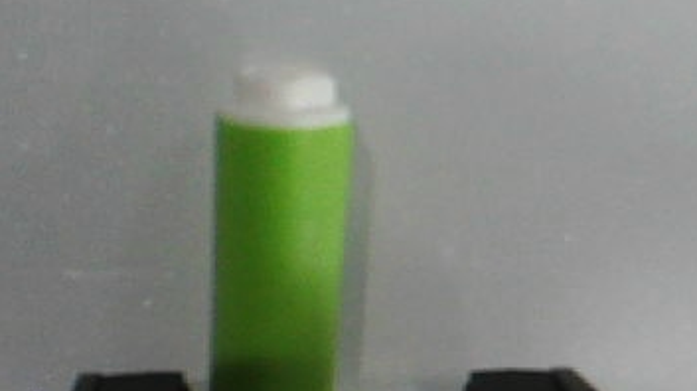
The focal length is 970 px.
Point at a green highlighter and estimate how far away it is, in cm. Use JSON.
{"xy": [283, 139], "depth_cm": 9.8}
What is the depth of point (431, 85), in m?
0.118
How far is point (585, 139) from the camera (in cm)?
12.0
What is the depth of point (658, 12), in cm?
11.7
